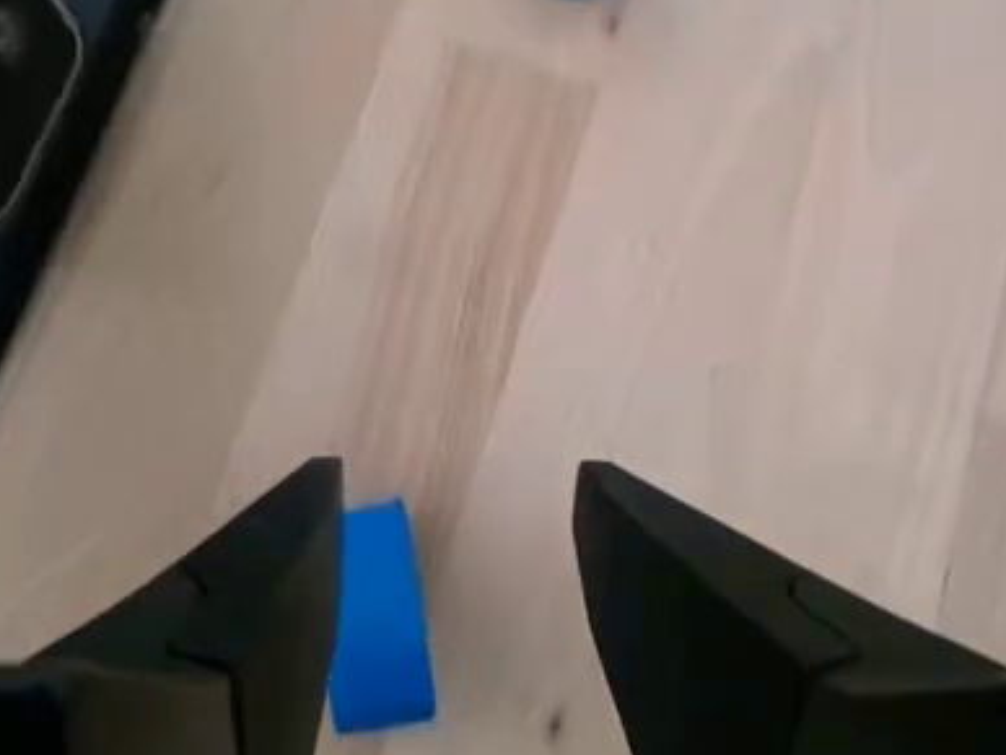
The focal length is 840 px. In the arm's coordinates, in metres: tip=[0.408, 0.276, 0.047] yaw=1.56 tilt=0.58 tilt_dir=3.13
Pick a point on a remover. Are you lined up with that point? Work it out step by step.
Remover: pixel (374, 618)
Where the gripper would land: (443, 514)
Offset right in the image ≈ -0.013 m
Offset up in the image ≈ -0.017 m
Image right, in the arm's axes = (cos(yaw), sin(yaw)) = (cos(1.56), sin(1.56)) = (0.011, 1.000)
Image up, in the arm's axes = (-sin(yaw), cos(yaw)) = (-1.000, 0.011)
Move = offset right · image right + offset up · image up = -0.013 · (0.011, 1.000) + (-0.017) · (-1.000, 0.011) = (0.017, -0.013) m
Goal = tip + move = (0.408, 0.276) + (0.017, -0.013) = (0.425, 0.263) m
Distance to move = √(0.017² + (-0.013)²) = 0.021 m
Lined up (within 0.02 m)? 0.021 ≥ 0.02, so no
